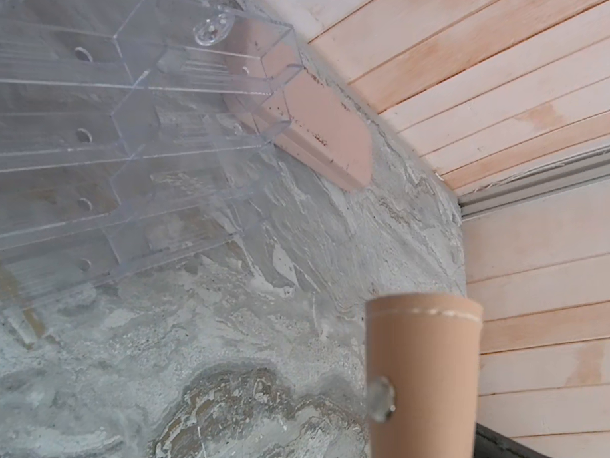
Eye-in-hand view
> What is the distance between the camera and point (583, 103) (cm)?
Approx. 57.2 cm.
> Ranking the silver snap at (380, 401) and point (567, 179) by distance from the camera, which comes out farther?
Point (567, 179).
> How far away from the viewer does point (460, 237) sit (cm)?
Approx. 71.0 cm.
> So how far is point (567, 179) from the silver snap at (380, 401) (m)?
Approx. 0.748 m.
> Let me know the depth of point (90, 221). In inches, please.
Approx. 11.3 in.
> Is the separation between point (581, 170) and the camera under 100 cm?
Yes.
